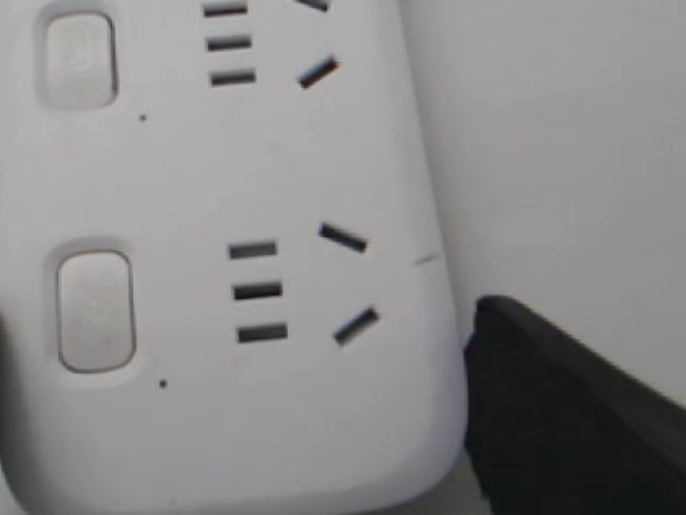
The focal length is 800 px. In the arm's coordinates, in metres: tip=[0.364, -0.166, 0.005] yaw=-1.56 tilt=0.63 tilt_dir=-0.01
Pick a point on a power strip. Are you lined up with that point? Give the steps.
Power strip: at (231, 437)
Spot straight below the gripper: (239, 386)
Error right in the image ≈ -0.001 m
Error up in the image ≈ -0.007 m
Image right, in the arm's axes = (cos(yaw), sin(yaw)) = (cos(-1.56), sin(-1.56)) = (0.011, -1.000)
Image up, in the arm's axes = (-sin(yaw), cos(yaw)) = (1.000, 0.011)
Move = error right × image right + error up × image up = -0.001 × (0.011, -1.000) + (-0.007) × (1.000, 0.011) = (-0.007, 0.001) m
Goal = tip + move = (0.364, -0.166) + (-0.007, 0.001) = (0.357, -0.165) m
Distance to move = √((-0.007)² + 0.001²) = 0.007 m
Lined up (within 0.02 m)? 0.007 < 0.02, so yes
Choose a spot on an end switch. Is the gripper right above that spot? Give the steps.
End switch: at (96, 306)
Spot straight below the gripper: (239, 386)
Error right in the image ≈ -0.021 m
Error up in the image ≈ 0.010 m
Image right, in the arm's axes = (cos(yaw), sin(yaw)) = (cos(-1.56), sin(-1.56)) = (0.011, -1.000)
Image up, in the arm's axes = (-sin(yaw), cos(yaw)) = (1.000, 0.011)
Move = error right × image right + error up × image up = -0.021 × (0.011, -1.000) + 0.010 × (1.000, 0.011) = (0.010, 0.021) m
Goal = tip + move = (0.364, -0.166) + (0.010, 0.021) = (0.374, -0.145) m
Distance to move = √(0.010² + 0.021²) = 0.023 m
Lined up (within 0.02 m)? 0.023 ≥ 0.02, so no
